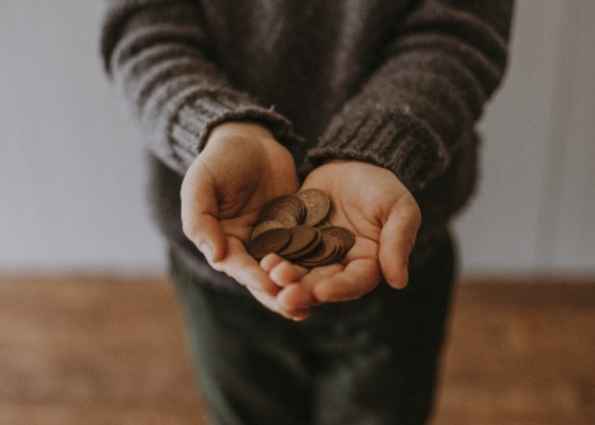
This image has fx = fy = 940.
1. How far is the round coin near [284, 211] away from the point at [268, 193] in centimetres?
around 2.1 cm
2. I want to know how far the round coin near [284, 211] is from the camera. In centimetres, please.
around 56.0 cm
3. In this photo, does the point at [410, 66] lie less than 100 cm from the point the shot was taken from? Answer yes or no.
yes
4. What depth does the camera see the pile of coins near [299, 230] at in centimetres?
around 55.4 cm
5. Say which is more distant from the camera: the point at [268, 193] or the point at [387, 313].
the point at [387, 313]
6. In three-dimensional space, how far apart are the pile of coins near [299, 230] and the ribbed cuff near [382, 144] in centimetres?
around 7.3 cm
